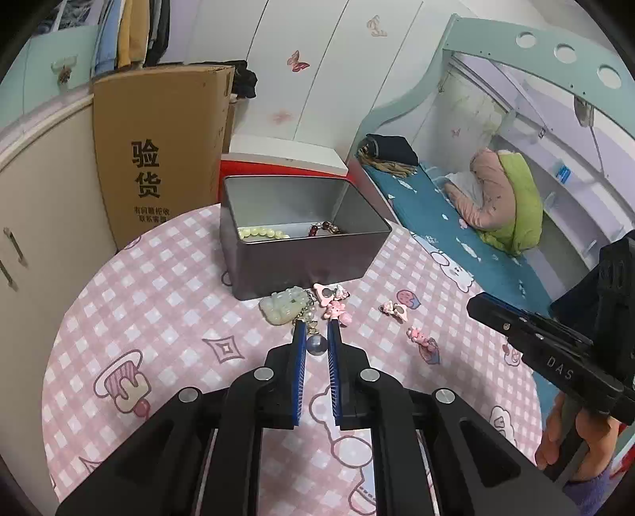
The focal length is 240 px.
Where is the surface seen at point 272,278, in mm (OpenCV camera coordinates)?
(-38, 10, 202)

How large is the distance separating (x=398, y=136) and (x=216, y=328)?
5.318ft

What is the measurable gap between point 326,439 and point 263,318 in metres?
0.113

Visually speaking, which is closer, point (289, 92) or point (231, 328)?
point (231, 328)

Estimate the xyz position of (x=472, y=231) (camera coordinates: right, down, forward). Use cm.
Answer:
(91.3, -20.6, 124.6)

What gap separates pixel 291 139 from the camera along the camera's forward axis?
138.6 cm

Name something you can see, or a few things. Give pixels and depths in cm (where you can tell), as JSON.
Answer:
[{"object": "pale bead bracelet", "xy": [262, 232]}, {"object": "jade pendant", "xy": [284, 308], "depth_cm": 20.6}, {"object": "tin", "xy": [302, 258], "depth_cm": 19.9}]

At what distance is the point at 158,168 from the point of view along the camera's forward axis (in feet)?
2.102

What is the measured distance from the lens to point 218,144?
0.788 m

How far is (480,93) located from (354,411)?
211.7cm

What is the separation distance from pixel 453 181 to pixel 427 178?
9.25 inches

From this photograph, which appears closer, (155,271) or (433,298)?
(155,271)

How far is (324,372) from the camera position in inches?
7.33

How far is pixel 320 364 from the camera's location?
19.0 centimetres

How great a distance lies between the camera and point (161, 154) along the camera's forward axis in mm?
609

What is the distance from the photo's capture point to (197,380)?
150 mm

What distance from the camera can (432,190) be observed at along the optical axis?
4.711ft

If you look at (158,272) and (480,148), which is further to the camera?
(480,148)
